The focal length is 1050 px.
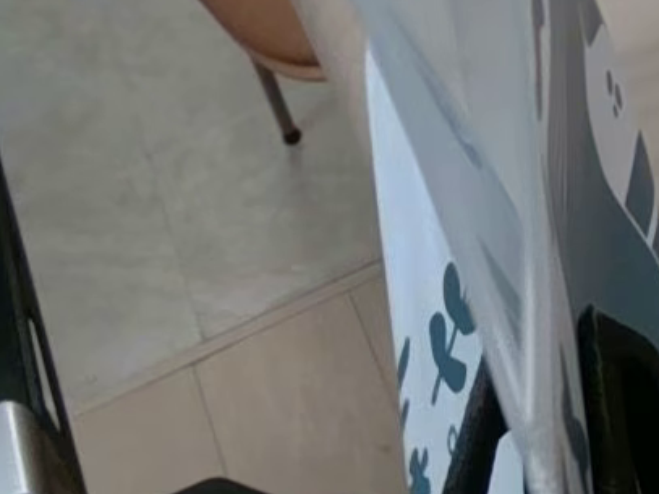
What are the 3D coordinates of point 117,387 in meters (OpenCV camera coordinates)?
(-0.248, 0.170, 1.281)

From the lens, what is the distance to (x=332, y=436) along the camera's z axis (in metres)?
1.137

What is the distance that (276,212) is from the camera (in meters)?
1.328

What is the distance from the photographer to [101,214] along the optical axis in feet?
4.697

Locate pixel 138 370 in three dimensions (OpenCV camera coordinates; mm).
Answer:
(-223, 149, 1281)

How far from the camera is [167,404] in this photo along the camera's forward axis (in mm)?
1240

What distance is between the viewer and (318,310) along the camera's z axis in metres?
1.229

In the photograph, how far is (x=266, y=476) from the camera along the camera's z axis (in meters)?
1.143

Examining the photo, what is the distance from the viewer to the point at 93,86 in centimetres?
156.3

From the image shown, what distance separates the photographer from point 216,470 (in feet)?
3.849

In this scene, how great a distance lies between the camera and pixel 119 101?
5.017 feet

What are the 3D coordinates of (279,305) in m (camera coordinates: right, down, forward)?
(-0.054, 0.070, 1.253)
